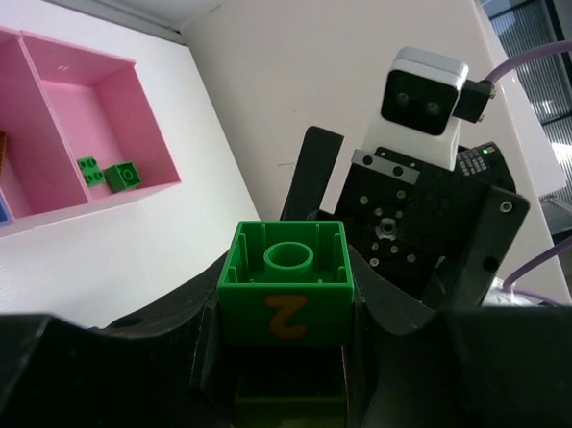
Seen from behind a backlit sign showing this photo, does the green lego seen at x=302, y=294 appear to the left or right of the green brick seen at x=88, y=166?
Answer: Left.
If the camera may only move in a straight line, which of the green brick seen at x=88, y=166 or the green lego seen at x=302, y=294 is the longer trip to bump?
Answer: The green brick.
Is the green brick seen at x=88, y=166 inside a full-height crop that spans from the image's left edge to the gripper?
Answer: Yes.
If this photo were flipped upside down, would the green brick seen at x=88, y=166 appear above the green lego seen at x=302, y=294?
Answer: No.
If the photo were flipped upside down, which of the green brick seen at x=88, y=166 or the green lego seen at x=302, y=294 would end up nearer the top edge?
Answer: The green lego.
